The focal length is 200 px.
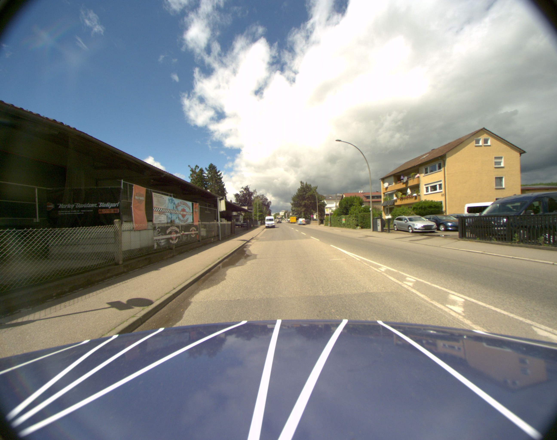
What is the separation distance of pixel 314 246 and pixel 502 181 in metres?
30.9

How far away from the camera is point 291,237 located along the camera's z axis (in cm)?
1843

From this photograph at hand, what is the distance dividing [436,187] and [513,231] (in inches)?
979

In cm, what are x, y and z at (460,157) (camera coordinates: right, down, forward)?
(2321, -826, 2508)

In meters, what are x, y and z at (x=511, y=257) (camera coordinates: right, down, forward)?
(8.78, 1.33, 7.42)

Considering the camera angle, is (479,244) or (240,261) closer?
(240,261)

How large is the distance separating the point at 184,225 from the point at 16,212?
6.07 meters

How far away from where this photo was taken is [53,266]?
21.5 feet

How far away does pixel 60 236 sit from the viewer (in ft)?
22.0

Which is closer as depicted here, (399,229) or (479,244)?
(479,244)

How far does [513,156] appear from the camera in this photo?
83.2ft

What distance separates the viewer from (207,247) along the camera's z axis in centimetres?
1210

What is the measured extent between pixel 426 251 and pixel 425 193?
24859mm

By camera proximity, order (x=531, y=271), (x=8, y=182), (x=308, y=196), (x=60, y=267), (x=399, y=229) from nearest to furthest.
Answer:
(x=531, y=271), (x=60, y=267), (x=8, y=182), (x=399, y=229), (x=308, y=196)

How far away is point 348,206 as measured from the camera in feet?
92.6

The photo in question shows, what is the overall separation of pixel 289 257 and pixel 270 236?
507 inches

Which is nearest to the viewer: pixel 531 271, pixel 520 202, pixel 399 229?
pixel 531 271

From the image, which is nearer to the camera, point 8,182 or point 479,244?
point 8,182

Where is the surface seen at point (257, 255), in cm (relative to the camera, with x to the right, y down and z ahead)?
(-107, 164, 959)

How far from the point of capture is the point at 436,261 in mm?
7127

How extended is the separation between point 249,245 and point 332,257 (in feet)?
24.0

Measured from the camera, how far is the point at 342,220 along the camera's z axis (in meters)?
30.3

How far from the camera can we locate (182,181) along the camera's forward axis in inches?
498
